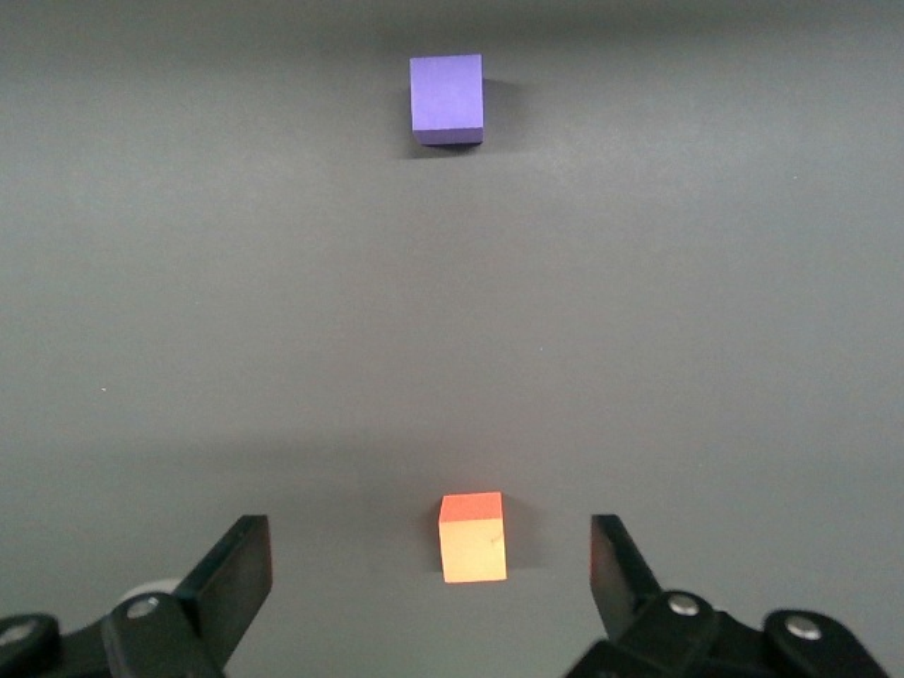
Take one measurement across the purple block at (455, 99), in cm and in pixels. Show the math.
Physical span ≈ 6.0 cm
Opposite edges: (411, 101), (481, 98)
Span in pixels = √((481 - 411)² + (101 - 98)²) = 70 px
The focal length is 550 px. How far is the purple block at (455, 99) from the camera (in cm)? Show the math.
Distance from the camera = focal length · physical span / span in pixels = 550 · 6.0 / 70 = 47.1 cm
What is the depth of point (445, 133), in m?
0.485
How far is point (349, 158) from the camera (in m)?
0.532
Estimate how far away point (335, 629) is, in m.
0.600
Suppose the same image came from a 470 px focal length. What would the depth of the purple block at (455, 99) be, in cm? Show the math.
Distance from the camera = focal length · physical span / span in pixels = 470 · 6.0 / 70 = 40.3 cm
